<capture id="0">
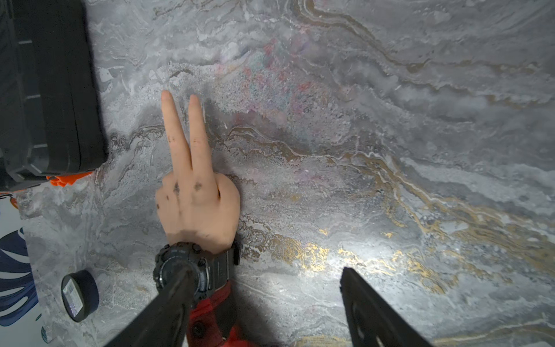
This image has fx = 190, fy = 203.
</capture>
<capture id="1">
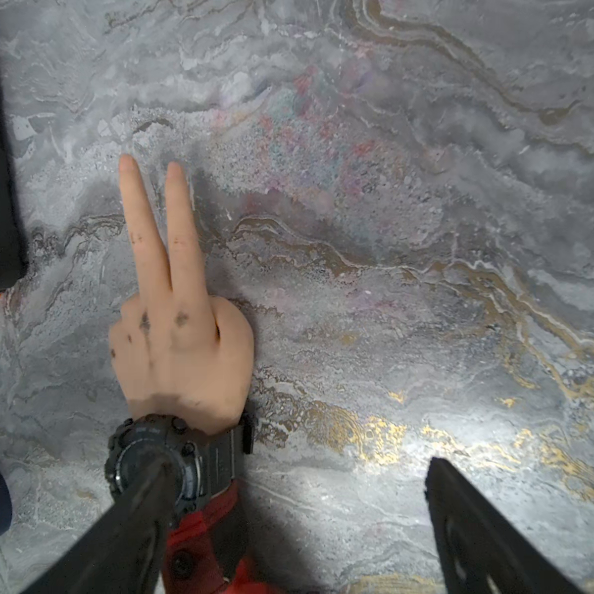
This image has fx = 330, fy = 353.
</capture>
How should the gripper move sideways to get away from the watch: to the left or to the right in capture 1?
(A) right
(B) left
(A)
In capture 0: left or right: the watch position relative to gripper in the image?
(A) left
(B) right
(A)
